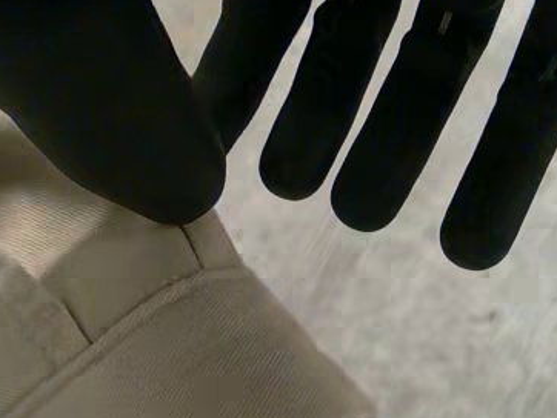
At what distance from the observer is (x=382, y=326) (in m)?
0.603

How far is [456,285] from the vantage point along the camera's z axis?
23.56 inches

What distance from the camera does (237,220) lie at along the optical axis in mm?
694

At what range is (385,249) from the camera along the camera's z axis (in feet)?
2.075

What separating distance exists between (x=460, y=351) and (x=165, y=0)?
24.36 inches

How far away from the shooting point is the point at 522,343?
1.842ft

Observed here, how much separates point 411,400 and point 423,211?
7.66 inches

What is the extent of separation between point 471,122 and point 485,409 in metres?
0.302

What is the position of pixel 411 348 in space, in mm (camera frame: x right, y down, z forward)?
(131, 137, 587)

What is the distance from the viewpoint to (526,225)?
602 mm

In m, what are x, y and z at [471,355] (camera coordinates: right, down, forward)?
(0.185, 0.141, 0.569)

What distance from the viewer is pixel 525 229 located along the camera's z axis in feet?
1.970

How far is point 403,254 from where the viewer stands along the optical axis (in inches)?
24.59

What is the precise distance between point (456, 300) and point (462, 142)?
0.573 ft

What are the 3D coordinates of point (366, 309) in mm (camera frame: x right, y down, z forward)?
(90, 103, 613)

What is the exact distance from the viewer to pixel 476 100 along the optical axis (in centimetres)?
66.8
